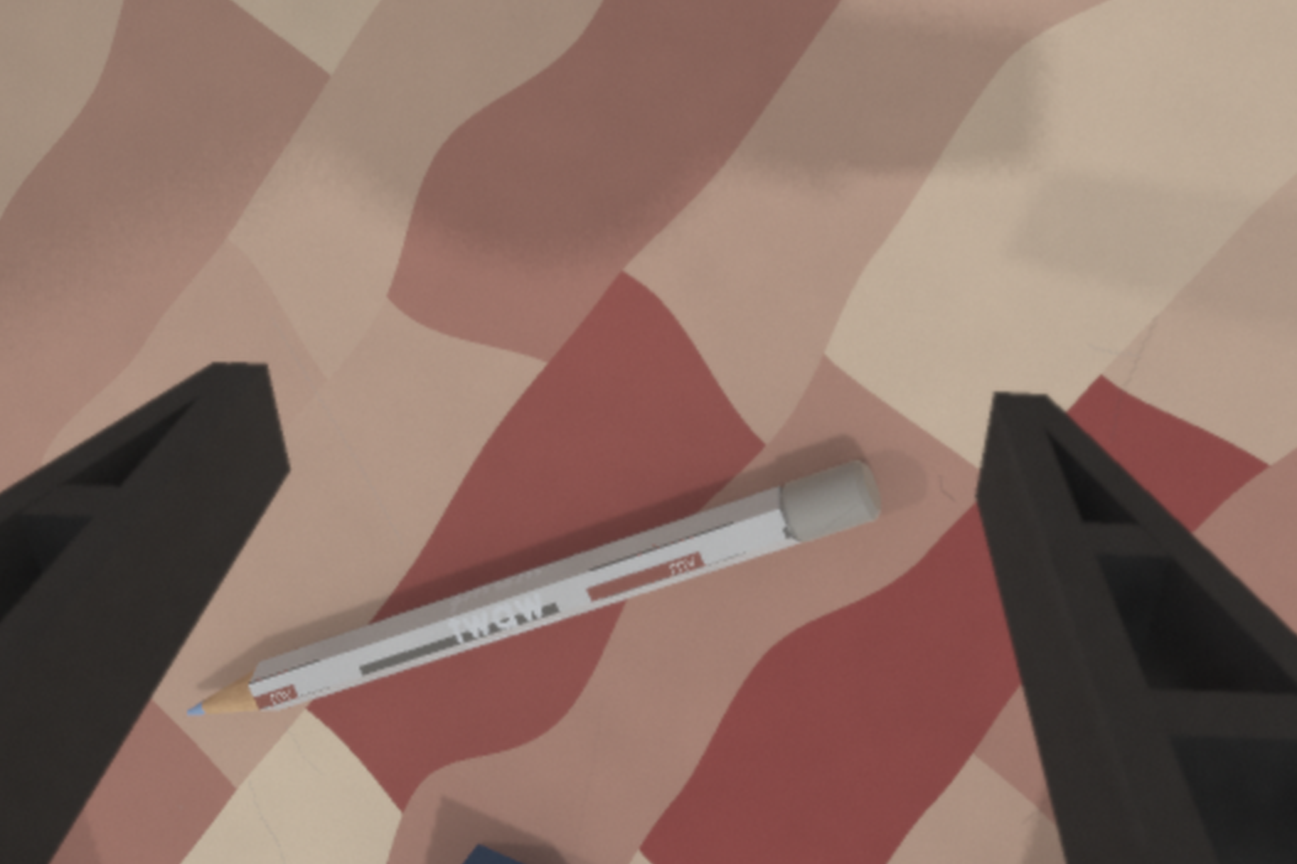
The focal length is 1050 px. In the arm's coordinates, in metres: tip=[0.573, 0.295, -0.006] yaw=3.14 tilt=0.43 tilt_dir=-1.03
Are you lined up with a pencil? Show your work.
Pencil: pixel (562, 589)
Where the gripper would land: (784, 321)
Error right in the picture ≈ -0.031 m
Error up in the picture ≈ -0.043 m
Picture right, in the arm's axes = (cos(yaw), sin(yaw)) = (cos(3.14), sin(3.14)) = (-1.000, 0.002)
Picture up, in the arm's axes = (-sin(yaw), cos(yaw)) = (-0.002, -1.000)
Move = error right × picture right + error up × picture up = -0.031 × (-1.000, 0.002) + (-0.043) × (-0.002, -1.000) = (0.031, 0.043) m
Goal = tip + move = (0.573, 0.295) + (0.031, 0.043) = (0.604, 0.338) m
Distance to move = √(0.031² + 0.043²) = 0.053 m
Lined up (within 0.02 m)? 0.053 ≥ 0.02, so no
